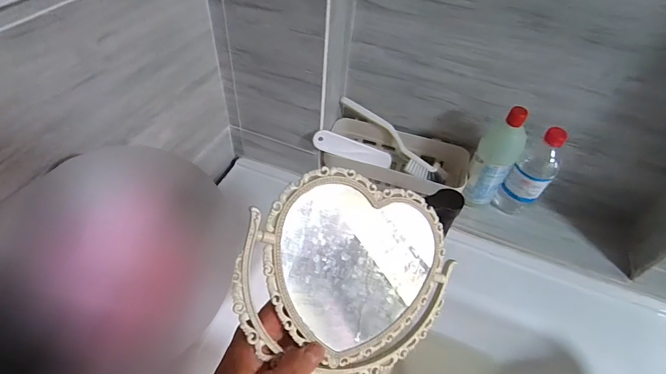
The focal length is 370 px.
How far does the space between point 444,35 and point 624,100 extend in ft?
0.894

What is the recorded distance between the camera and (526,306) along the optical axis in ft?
2.145

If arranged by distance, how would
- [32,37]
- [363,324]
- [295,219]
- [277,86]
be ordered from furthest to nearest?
[277,86]
[32,37]
[363,324]
[295,219]

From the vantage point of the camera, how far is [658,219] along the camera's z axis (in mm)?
571

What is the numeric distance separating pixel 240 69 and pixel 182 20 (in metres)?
0.128

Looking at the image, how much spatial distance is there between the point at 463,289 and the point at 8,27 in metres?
0.718

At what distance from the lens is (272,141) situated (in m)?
0.725

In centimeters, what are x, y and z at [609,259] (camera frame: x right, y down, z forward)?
(47.3, 12.3, 63.4)

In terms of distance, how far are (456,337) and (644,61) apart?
0.493 m

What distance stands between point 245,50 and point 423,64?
29.3 centimetres

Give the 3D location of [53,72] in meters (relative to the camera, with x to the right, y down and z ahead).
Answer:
(-0.286, -0.117, 0.379)

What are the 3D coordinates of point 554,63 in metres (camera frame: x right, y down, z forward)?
(0.313, -0.174, 0.525)

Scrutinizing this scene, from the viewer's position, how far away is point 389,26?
596mm

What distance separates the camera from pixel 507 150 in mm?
584

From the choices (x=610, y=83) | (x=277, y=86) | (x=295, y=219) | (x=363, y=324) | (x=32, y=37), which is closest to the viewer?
(x=295, y=219)

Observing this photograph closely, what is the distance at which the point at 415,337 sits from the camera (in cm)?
34.4

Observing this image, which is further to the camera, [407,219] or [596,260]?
[596,260]

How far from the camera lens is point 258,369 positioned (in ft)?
0.918

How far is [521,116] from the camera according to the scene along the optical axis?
0.537 metres

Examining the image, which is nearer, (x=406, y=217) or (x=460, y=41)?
(x=406, y=217)

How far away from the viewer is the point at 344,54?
63.7 cm

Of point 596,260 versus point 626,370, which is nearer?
point 626,370

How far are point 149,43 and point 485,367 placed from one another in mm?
690
